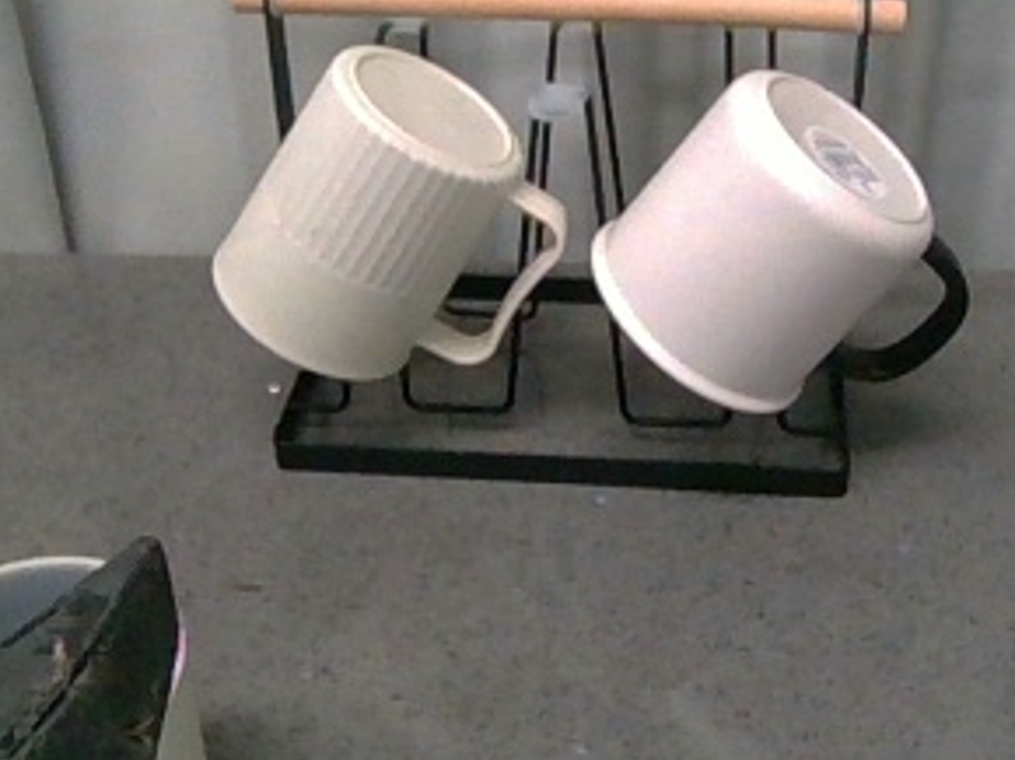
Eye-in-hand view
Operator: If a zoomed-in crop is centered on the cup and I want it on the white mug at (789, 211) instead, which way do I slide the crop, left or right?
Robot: Right
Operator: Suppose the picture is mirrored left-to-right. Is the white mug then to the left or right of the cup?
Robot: Left
